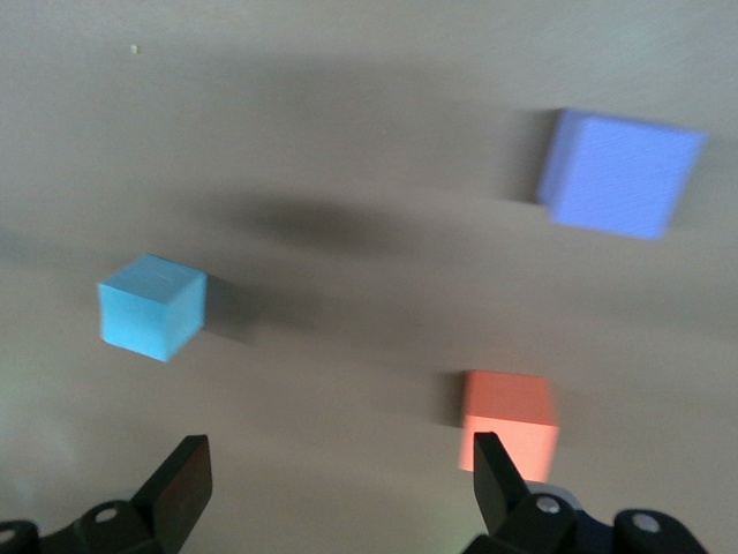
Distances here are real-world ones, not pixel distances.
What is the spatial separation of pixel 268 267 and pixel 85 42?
8.58 inches

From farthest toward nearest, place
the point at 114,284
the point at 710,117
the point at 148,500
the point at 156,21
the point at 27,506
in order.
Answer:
the point at 27,506 > the point at 114,284 > the point at 156,21 > the point at 710,117 > the point at 148,500

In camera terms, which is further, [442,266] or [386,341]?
[386,341]

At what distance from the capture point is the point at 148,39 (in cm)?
32.5

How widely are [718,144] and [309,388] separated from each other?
378 mm

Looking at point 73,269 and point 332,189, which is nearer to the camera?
point 332,189

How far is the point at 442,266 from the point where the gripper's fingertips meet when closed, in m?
0.216

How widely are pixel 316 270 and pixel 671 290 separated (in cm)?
27.6

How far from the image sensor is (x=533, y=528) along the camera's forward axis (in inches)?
3.78

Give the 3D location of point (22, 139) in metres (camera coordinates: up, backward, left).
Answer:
(0.120, -0.381, 0.301)

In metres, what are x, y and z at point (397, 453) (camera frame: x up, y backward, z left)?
(-0.178, -0.455, -0.026)

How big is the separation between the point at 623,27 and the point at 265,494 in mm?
554

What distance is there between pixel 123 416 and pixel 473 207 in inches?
18.01

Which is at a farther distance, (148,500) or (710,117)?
(710,117)

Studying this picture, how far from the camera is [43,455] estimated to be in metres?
0.573

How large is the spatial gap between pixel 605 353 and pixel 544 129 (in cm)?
18.9

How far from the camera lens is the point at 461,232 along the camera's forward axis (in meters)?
0.342

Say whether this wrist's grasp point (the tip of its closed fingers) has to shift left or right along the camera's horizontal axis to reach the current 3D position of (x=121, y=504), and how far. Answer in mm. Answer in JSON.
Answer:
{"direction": "left", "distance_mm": 50}

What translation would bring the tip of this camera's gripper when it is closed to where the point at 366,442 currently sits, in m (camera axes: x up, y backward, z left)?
(-0.108, -0.294, -0.005)

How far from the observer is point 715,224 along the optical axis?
12.01 inches

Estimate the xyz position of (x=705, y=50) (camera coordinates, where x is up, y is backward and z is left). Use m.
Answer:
(0.137, -0.265, -0.200)

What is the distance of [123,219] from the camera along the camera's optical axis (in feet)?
1.306

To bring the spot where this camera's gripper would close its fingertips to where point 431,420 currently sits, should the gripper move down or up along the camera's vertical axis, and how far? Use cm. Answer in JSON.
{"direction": "down", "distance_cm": 7.6}

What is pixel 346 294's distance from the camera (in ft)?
1.265

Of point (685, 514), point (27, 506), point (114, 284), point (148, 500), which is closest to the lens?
point (148, 500)

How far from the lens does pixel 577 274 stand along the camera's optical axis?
33.9 cm

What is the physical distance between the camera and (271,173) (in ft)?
1.154
